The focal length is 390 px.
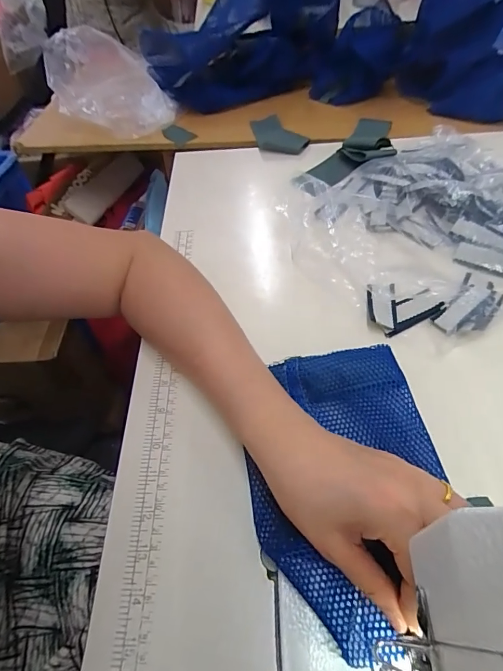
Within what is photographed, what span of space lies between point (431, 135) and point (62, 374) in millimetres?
729

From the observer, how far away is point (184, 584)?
0.859 feet

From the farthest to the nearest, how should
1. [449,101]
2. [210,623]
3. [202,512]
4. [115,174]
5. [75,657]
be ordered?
[115,174] → [449,101] → [75,657] → [202,512] → [210,623]

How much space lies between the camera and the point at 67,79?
59.2 centimetres

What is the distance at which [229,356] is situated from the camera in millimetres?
292

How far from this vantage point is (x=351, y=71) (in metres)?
0.633

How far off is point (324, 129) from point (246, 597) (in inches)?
23.06

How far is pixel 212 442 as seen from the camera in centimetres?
31.6

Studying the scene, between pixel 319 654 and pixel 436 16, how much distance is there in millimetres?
875

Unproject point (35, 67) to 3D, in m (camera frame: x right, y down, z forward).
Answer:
(-0.453, -0.561, 0.823)

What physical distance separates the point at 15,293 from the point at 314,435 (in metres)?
0.233

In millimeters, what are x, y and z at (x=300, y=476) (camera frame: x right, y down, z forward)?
(29, 83, 232)

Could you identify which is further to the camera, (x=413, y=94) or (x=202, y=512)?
(x=413, y=94)

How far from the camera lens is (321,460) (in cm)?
23.6

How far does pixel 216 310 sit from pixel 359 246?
0.187m

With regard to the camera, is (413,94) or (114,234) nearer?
(114,234)

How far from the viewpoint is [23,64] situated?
82.8 cm

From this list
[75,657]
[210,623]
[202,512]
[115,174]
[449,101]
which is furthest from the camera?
[115,174]

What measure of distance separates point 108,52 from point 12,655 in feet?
2.414

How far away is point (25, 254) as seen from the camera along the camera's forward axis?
0.276 meters

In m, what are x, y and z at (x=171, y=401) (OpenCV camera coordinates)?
(-0.069, 0.057, 0.341)

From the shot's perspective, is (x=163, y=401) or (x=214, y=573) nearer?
(x=214, y=573)

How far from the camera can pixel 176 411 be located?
33.5 cm
